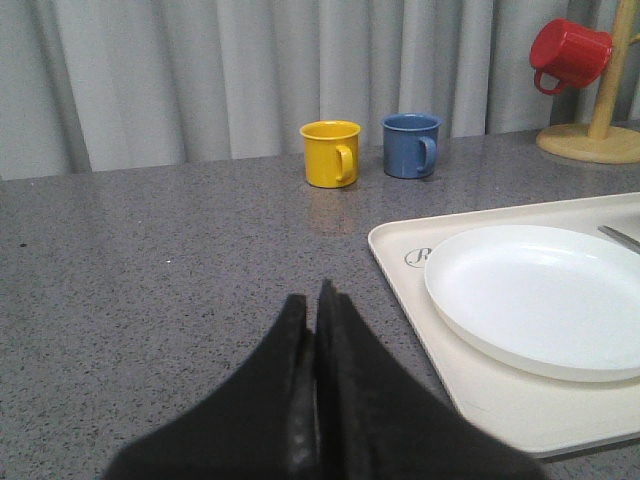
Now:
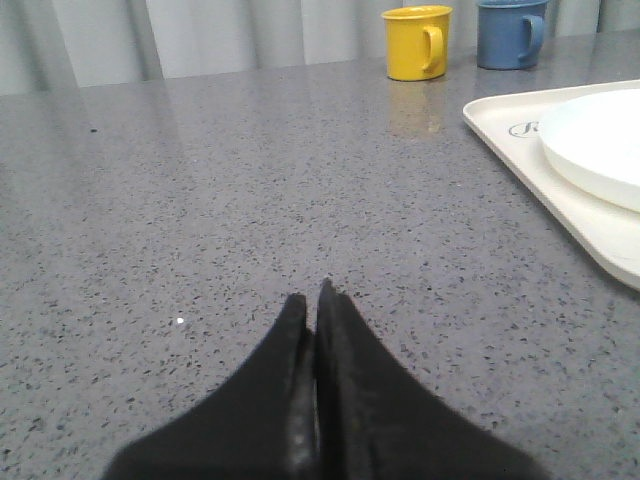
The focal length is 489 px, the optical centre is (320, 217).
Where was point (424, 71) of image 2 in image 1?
[338, 181]
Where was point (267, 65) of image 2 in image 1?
[195, 157]
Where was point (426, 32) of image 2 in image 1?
[338, 151]
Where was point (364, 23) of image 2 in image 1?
[286, 123]
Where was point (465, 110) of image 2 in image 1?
[369, 237]
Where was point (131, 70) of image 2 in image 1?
[58, 162]
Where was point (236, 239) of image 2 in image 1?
[166, 389]
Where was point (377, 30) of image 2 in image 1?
[297, 130]
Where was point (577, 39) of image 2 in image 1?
[468, 142]
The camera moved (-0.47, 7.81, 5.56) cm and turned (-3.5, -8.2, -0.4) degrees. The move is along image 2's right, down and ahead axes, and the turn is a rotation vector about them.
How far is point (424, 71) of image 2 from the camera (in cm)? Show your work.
Same point in image 1: (338, 181)
Lens distortion: small
Corrected for the turn = (338, 181) rotated by (3.5, 8.2, 0.4) degrees = (410, 150)
Disparity in y = 150 − 71 = 79 px
Pixels from centre = 150 − 217 = -67 px
Depth = (focal length × move down − pixels from centre × move ahead) / disparity = (489 × 7.81 − (-67) × 5.56) / 79 = (3819.09 − (-372.52)) / 79 = 4191.61 / 79 = 53.1 cm
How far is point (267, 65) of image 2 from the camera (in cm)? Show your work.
Same point in image 1: (195, 157)
Lens distortion: small
Corrected for the turn = (195, 157) rotated by (3.5, 8.2, 0.4) degrees = (267, 128)
Disparity in y = 128 − 65 = 63 px
Pixels from centre = 128 − 217 = -89 px
Depth = (focal length × move down − pixels from centre × move ahead) / disparity = (489 × 7.81 − (-89) × 5.56) / 63 = (3819.09 − (-494.84)) / 63 = 4313.93 / 63 = 68.5 cm
